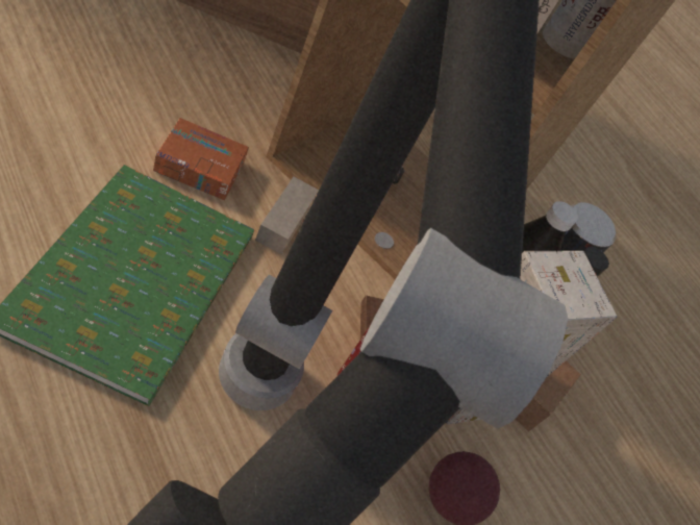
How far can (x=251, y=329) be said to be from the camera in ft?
1.935

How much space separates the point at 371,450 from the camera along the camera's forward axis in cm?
27.2

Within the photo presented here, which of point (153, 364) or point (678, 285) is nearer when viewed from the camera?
point (153, 364)

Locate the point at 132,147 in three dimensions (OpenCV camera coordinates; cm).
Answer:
(-24.8, -13.1, 80.9)

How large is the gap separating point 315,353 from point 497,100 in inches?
18.24

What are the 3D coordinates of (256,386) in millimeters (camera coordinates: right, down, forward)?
(-85, 114, 645)

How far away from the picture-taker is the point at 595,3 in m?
0.622

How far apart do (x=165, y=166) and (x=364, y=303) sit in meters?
0.269

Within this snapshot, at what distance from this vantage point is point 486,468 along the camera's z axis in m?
0.640

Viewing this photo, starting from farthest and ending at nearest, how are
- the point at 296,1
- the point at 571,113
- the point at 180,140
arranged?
the point at 296,1
the point at 180,140
the point at 571,113

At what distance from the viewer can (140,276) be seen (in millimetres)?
696

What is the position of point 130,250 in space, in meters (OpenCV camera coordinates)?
(-0.220, -0.012, 0.710)

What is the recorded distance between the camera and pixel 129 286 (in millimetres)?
685

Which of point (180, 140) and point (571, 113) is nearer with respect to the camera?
point (571, 113)

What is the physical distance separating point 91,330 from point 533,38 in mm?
481

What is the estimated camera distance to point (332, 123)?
3.040ft

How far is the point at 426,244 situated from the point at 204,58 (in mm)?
752

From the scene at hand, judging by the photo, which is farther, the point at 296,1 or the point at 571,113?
the point at 296,1

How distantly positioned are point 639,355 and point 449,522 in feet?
1.226

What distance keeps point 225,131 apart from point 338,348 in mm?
318

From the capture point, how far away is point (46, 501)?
565 millimetres

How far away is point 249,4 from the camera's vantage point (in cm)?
97.4

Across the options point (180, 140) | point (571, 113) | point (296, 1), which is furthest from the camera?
point (296, 1)
